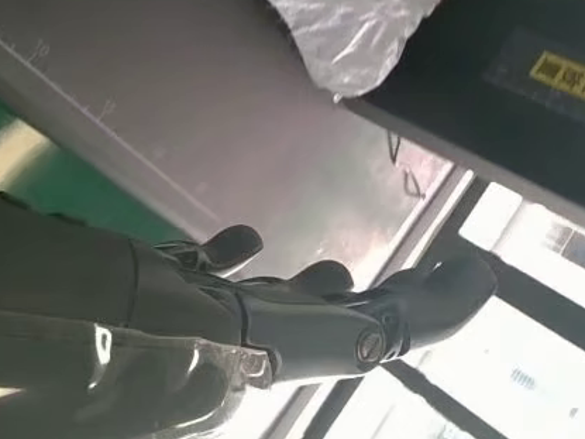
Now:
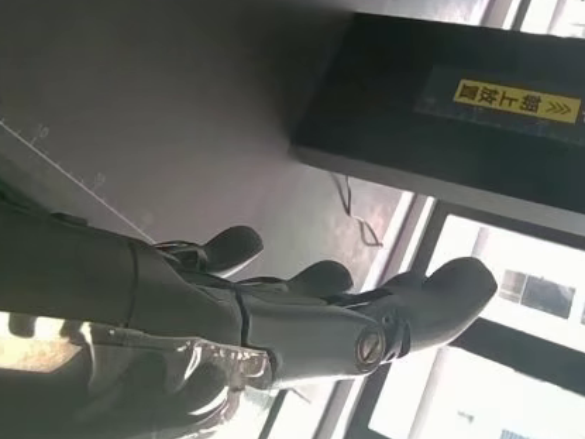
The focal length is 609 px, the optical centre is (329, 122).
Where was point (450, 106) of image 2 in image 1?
[524, 81]
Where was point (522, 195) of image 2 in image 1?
[584, 203]
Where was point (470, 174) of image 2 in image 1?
[529, 165]
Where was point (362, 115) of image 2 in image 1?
[423, 71]
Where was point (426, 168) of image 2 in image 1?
[481, 148]
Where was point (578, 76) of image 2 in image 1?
out of view
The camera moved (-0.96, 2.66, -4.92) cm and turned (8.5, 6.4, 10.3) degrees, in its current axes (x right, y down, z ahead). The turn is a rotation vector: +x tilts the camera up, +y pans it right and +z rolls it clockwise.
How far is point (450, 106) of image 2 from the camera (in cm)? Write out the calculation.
In image 1: (524, 81)
Lens distortion: small
Without the rotation = (524, 81) rotated by (-8.5, -6.4, -10.3) degrees = (449, 144)
Disparity in y = 144 - 106 = 38 px
Pixels from centre = 144 - 122 = 22 px
Depth = (focal length * move down - pixels from centre * move ahead) / disparity = (609 * 2.66 - 22 * (-4.92)) / 38 = (1619.94 - (-108.24)) / 38 = 1728.18 / 38 = 45.5 cm
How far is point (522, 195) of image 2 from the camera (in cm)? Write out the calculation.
In image 1: (584, 203)
Lens distortion: small
Without the rotation = (584, 203) rotated by (-8.5, -6.4, -10.3) degrees = (531, 251)
Disparity in y = 251 - 195 = 56 px
Pixels from centre = 251 - 122 = 129 px
Depth = (focal length * move down - pixels from centre * move ahead) / disparity = (609 * 2.66 - 129 * (-4.92)) / 56 = (1619.94 - (-634.68)) / 56 = 2254.62 / 56 = 40.3 cm
